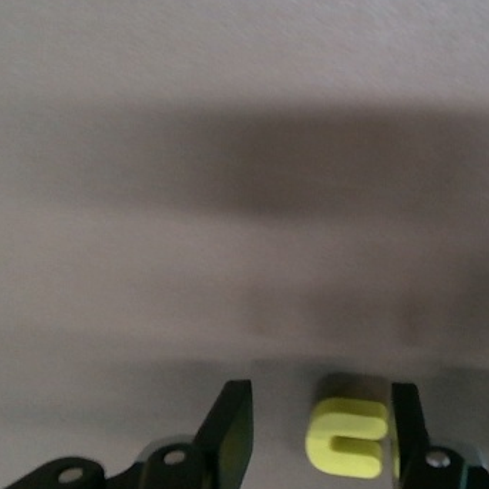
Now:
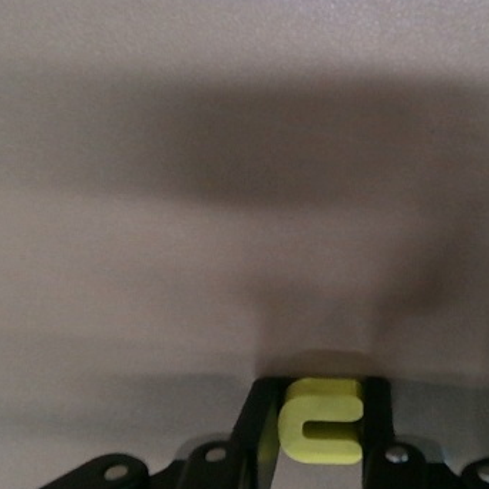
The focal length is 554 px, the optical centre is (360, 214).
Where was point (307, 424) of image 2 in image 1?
[334, 438]
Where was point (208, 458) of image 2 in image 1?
on the gripper
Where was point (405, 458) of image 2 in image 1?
on the gripper
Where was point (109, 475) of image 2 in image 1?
on the gripper
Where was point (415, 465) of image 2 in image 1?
on the gripper
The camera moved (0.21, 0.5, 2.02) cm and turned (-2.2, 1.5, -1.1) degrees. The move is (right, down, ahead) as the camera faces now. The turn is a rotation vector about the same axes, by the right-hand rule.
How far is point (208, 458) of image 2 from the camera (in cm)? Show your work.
Match in image 1: it moves with the camera, so can't triangulate
Estimated depth: about 11.6 cm
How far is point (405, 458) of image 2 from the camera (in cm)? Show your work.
Match in image 1: it moves with the camera, so can't triangulate
Estimated depth: about 11.6 cm
